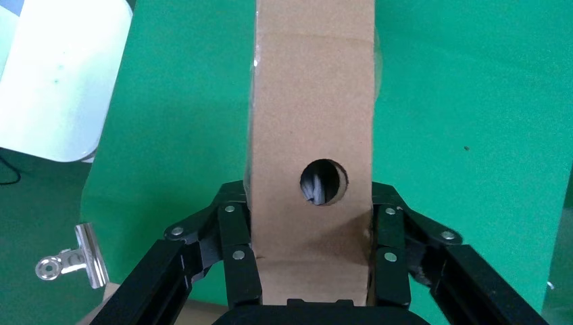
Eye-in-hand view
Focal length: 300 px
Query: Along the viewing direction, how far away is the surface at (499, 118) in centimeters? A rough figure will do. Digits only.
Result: 39
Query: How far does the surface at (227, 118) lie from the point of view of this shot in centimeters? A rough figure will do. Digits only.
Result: 38
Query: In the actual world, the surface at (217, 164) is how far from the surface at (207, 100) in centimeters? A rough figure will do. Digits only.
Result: 8
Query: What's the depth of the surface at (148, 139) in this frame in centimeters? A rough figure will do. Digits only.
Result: 37
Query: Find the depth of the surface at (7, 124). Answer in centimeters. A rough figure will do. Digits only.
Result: 42
